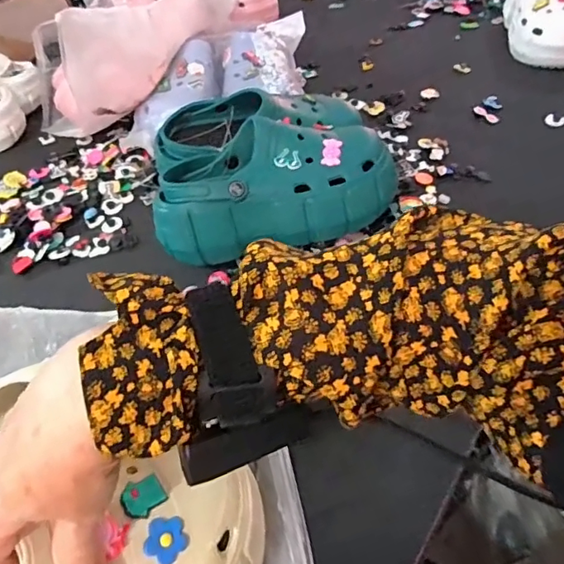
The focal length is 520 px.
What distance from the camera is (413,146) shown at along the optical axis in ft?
2.338

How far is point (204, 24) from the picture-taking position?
751mm

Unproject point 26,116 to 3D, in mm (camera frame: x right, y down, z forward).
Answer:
(-431, -280, 832)

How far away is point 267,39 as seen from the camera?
2.503 feet

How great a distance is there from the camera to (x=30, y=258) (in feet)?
1.980

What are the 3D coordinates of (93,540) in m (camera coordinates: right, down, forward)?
(-0.098, 0.132, 0.276)

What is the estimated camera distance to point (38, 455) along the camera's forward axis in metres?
0.225

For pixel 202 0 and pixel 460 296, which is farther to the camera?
pixel 202 0

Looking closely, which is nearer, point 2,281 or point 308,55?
point 2,281

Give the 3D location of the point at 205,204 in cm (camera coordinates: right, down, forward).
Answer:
(-7.8, -7.9, 51.2)

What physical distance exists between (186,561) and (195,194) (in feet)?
1.062

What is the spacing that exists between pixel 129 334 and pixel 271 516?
0.713 feet

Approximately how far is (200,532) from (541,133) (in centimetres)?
68.6

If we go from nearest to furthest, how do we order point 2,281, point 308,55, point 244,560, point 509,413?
1. point 509,413
2. point 244,560
3. point 2,281
4. point 308,55

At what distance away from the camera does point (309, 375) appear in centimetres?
22.0

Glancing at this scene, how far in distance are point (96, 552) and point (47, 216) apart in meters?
0.474

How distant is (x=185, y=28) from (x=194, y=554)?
674 millimetres

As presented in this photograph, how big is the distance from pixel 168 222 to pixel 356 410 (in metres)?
0.351

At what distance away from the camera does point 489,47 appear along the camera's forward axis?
930mm

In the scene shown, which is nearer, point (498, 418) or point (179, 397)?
point (179, 397)

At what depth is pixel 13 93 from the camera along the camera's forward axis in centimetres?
82.8

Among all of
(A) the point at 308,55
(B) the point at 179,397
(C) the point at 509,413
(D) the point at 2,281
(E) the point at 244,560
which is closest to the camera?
(B) the point at 179,397

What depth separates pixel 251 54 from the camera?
0.727m
